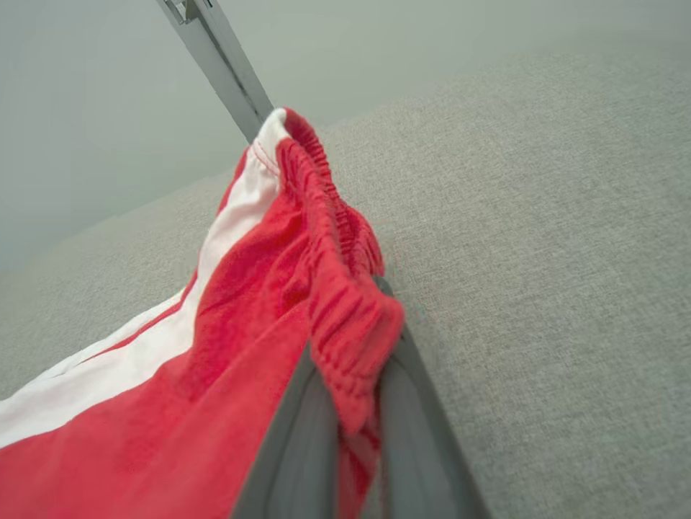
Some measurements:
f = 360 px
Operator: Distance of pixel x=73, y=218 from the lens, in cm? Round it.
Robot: 71 cm
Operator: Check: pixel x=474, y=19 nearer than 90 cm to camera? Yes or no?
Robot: yes
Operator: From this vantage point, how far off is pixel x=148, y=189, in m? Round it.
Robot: 0.69 m
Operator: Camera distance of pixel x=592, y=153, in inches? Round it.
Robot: 8 in
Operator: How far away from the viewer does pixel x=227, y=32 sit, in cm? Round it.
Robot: 53 cm
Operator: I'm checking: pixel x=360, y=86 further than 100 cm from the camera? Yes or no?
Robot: no
